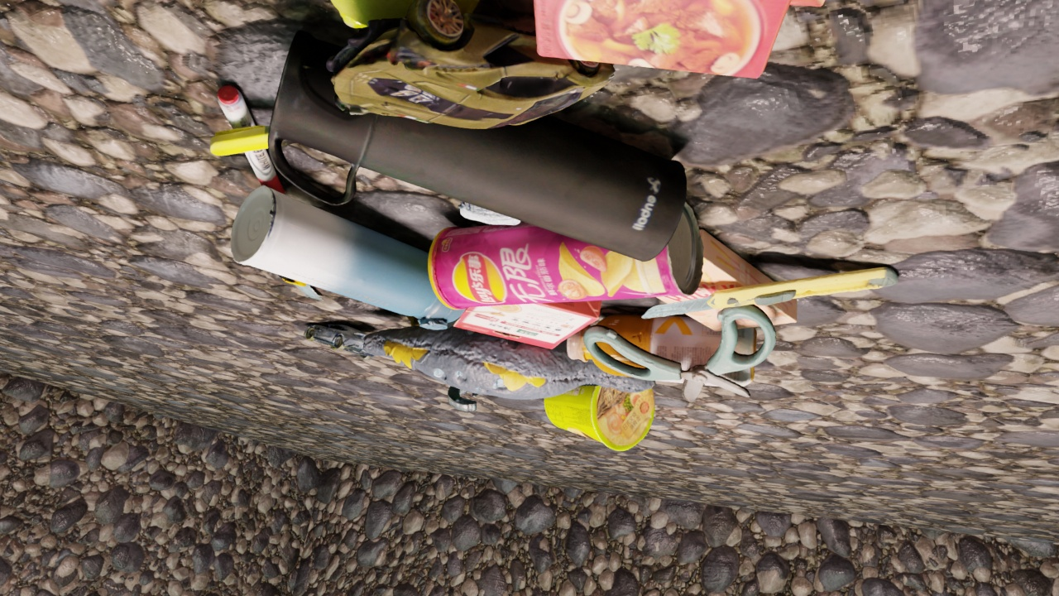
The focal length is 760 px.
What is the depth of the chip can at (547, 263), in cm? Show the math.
Edges: (429, 274), (701, 249)
True size across the view ≈ 21.3 cm
Size in the image = sqrt((701 - 429)^2 + (274 - 249)^2) = 273 px
Depth = focal length * true size / size in the image = 760 * 21.3 / 273 = 59.3 cm
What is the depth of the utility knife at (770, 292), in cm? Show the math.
Edges: (645, 312), (898, 274)
True size across the view ≈ 20.6 cm
Size in the image = sqrt((898 - 645)^2 + (312 - 274)^2) = 256 px
Depth = focal length * true size / size in the image = 760 * 20.6 / 256 = 61.2 cm
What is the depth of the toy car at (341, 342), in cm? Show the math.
Edges: (305, 337), (369, 355)
True size across the view ≈ 9.0 cm
Size in the image = sqrt((369 - 305)^2 + (355 - 337)^2) = 66 px
Depth = focal length * true size / size in the image = 760 * 9.0 / 66 = 103.6 cm
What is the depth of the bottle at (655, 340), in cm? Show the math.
Edges: (568, 339), (754, 352)
True size across the view ≈ 19.1 cm
Size in the image = sqrt((754 - 568)^2 + (352 - 339)^2) = 186 px
Depth = focal length * true size / size in the image = 760 * 19.1 / 186 = 78.0 cm
